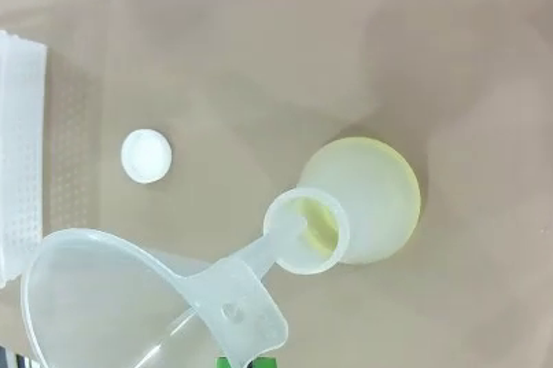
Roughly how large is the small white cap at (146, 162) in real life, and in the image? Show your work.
Real size: about 5.4 cm
Edge pixels: (146, 129), (146, 183)
Size in the image = 183 - 129 = 54 px
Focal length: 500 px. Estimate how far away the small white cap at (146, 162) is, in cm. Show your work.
Depth = focal length * real size / size in the image = 500 * 5.4 / 54 = 50.0 cm
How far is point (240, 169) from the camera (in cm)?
45.3
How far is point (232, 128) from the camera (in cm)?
44.8
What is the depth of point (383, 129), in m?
0.392
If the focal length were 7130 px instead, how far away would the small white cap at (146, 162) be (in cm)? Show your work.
Depth = focal length * real size / size in the image = 7130 * 5.4 / 54 = 713.0 cm
